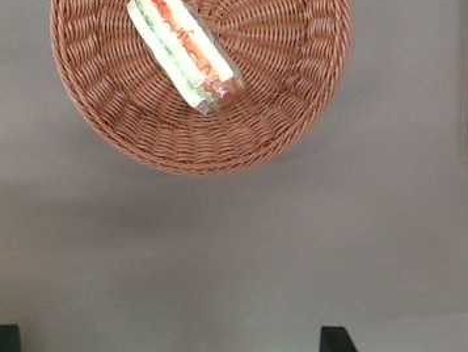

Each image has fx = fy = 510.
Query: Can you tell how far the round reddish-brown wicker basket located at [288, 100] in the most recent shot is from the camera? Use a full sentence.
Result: Relative to the camera, the round reddish-brown wicker basket located at [288, 100] in the most recent shot sits at a depth of 55.0 centimetres.
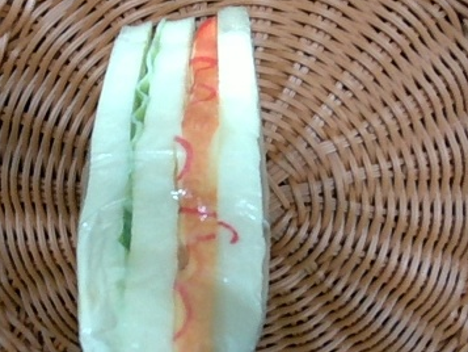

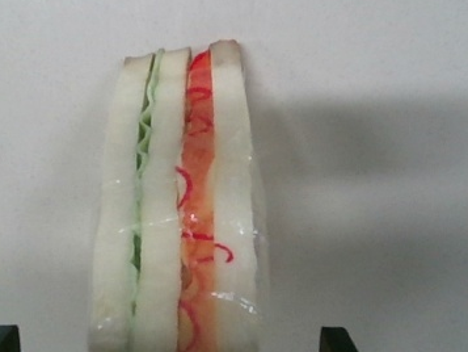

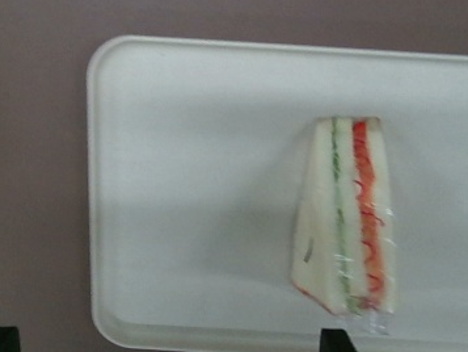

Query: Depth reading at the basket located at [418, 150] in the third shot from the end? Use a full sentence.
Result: Seen from the camera, the basket located at [418, 150] in the third shot from the end lies at a depth of 20.5 centimetres.
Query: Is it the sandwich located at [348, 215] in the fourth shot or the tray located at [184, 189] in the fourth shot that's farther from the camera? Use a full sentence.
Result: Between the tray located at [184, 189] in the fourth shot and the sandwich located at [348, 215] in the fourth shot, the one that lies farther from the camera is the tray.
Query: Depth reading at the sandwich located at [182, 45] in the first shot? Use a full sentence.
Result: In camera coordinates, the sandwich located at [182, 45] in the first shot has a depth of 45.9 centimetres.
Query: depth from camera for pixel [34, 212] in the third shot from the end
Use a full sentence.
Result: From the lens, pixel [34, 212] in the third shot from the end is about 21.3 centimetres away.
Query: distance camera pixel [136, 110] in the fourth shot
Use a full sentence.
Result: The distance between the lens and pixel [136, 110] in the fourth shot is 38.6 centimetres.
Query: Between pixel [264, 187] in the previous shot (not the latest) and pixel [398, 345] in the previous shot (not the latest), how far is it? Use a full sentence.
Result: The Euclidean distance from pixel [398, 345] in the previous shot (not the latest) to pixel [264, 187] in the previous shot (not the latest) measures 9.6 centimetres.
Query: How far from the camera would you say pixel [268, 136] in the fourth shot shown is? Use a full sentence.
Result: Along the camera's viewing axis, pixel [268, 136] in the fourth shot shown is 39.4 centimetres out.
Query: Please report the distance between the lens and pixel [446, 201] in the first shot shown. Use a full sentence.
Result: Pixel [446, 201] in the first shot shown has a depth from the camera of 63.3 centimetres.
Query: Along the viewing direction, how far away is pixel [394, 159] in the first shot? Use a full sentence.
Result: In camera coordinates, pixel [394, 159] in the first shot has a depth of 60.9 centimetres.
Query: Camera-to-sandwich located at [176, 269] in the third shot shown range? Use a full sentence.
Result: Seen from the camera, the sandwich located at [176, 269] in the third shot shown lies at a depth of 13.1 centimetres.
